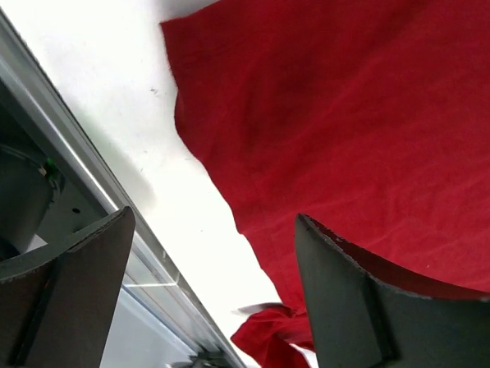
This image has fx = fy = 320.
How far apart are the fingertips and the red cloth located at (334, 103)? approx. 0.098 metres
